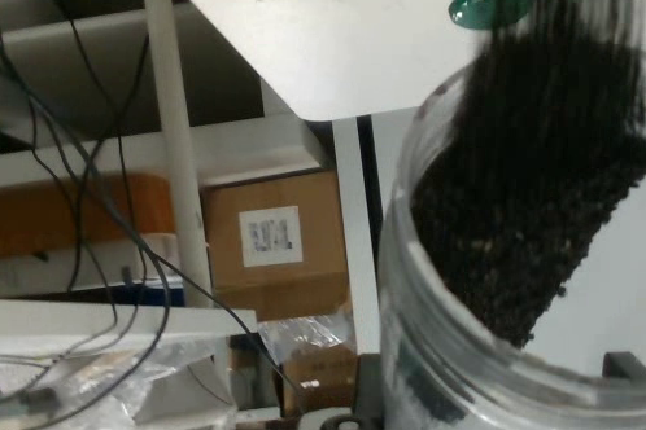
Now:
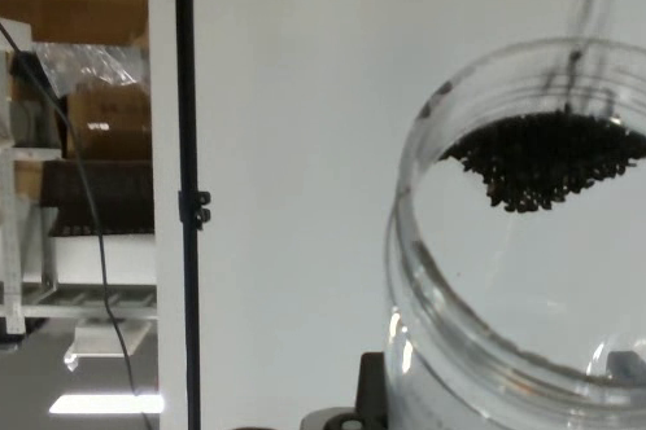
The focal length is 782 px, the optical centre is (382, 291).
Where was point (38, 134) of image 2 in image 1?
[254, 394]
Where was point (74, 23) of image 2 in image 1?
[288, 302]
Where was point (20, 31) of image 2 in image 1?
[248, 317]
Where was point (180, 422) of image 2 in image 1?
out of view
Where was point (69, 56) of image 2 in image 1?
[284, 329]
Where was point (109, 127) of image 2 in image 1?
[319, 383]
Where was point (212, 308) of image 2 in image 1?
out of view
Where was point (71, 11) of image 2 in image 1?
[285, 292]
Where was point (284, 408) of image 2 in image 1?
out of view
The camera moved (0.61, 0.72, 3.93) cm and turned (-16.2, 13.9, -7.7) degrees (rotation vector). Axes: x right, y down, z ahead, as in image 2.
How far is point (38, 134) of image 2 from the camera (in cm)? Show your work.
Match in image 1: (254, 394)
Lens distortion: small
Corrected for the turn = (254, 394) rotated by (16.2, -13.9, 7.7) degrees = (46, 137)
Shift in x = 46 - 38 = 8 px, too small to triangulate
Depth by eye: about 320.0 cm
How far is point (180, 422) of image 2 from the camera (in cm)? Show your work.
Match in image 1: out of view, so can't triangulate
Depth by eye: about 108.1 cm
